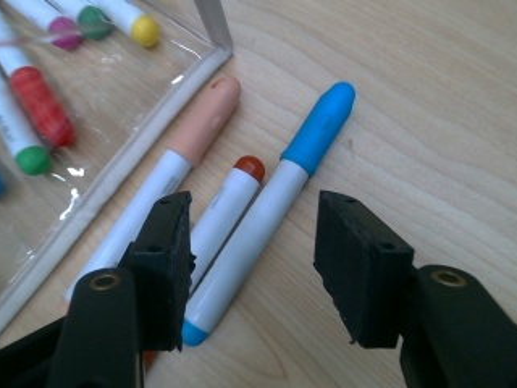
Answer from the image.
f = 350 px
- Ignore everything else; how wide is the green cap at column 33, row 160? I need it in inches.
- approx. 0.6 inches
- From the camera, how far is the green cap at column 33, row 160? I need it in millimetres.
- approx. 168 millimetres
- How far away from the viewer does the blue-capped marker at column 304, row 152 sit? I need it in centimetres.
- approx. 15.4 centimetres
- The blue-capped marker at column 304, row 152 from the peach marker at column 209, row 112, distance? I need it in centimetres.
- approx. 4.8 centimetres
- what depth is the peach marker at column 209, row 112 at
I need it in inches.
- approx. 6.5 inches
